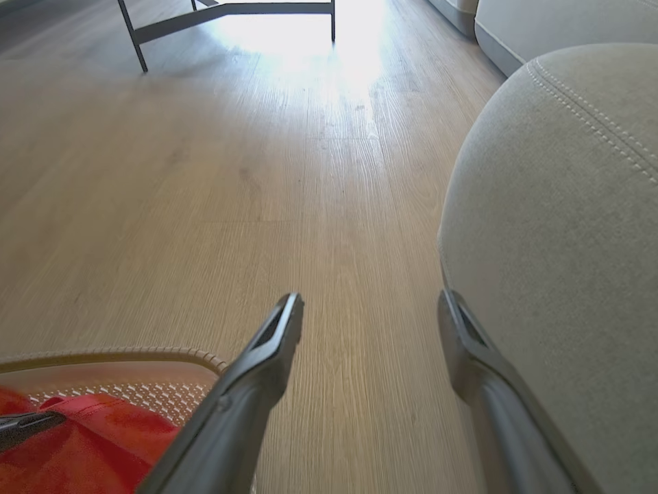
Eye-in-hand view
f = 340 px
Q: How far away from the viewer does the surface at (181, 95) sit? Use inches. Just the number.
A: 39.6
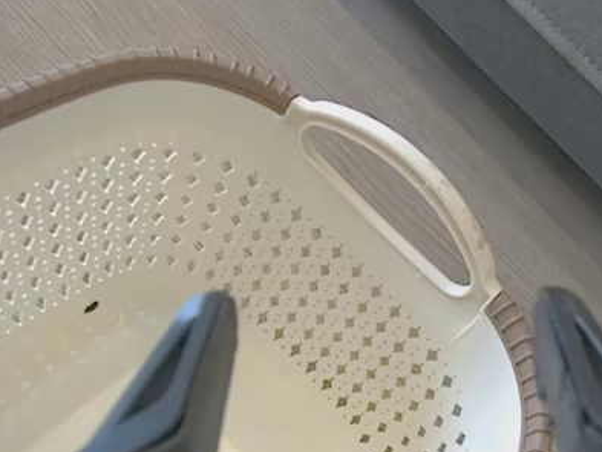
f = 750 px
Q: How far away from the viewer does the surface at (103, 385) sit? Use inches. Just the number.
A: 14.8
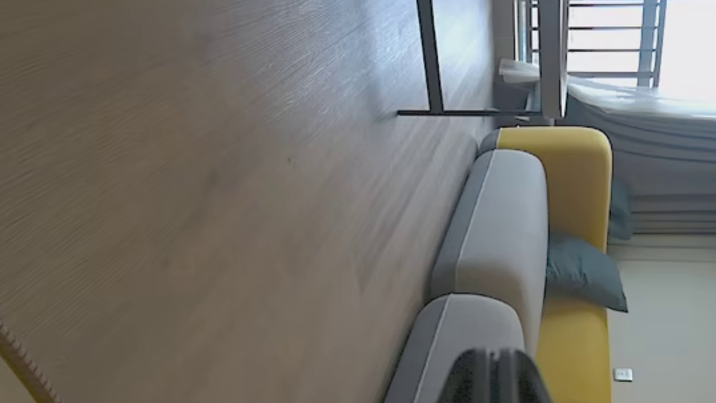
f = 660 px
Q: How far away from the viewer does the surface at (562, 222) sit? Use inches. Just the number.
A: 117.9
